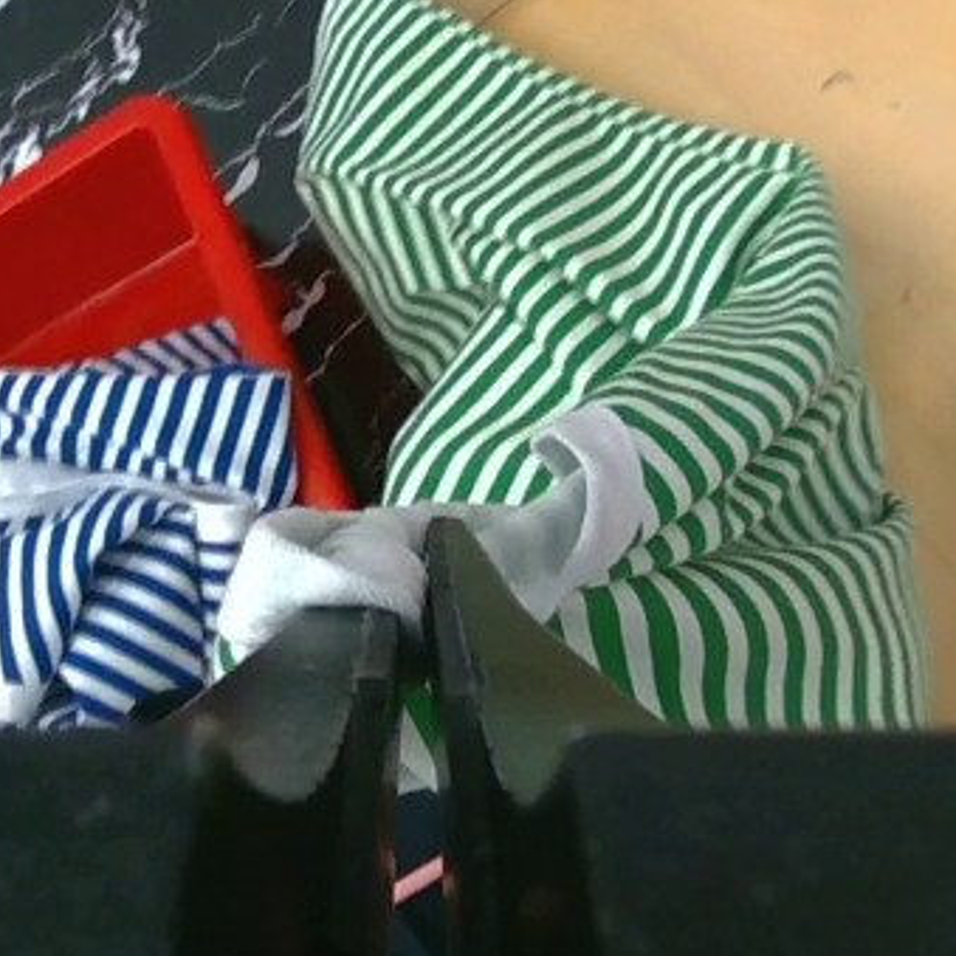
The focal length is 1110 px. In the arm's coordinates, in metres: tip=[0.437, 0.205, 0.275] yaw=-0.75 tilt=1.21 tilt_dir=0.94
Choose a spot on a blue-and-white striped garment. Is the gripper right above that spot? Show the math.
Blue-and-white striped garment: pixel (12, 554)
Spot straight below the gripper: (415, 539)
Gap right in the picture ≈ -0.179 m
Gap up in the picture ≈ 0.033 m
Picture right, in the arm's axes = (cos(yaw), sin(yaw)) = (cos(-0.75), sin(-0.75)) = (0.732, -0.682)
Picture up, in the arm's axes = (-sin(yaw), cos(yaw)) = (0.682, 0.732)
Move = gap right × picture right + gap up × picture up = -0.179 × (0.732, -0.682) + 0.033 × (0.682, 0.732) = (-0.109, 0.146) m
Goal = tip + move = (0.437, 0.205) + (-0.109, 0.146) = (0.328, 0.351) m
Distance to move = √((-0.109)² + 0.146²) = 0.182 m
Lined up (within 0.02 m)? 0.182 ≥ 0.02, so no
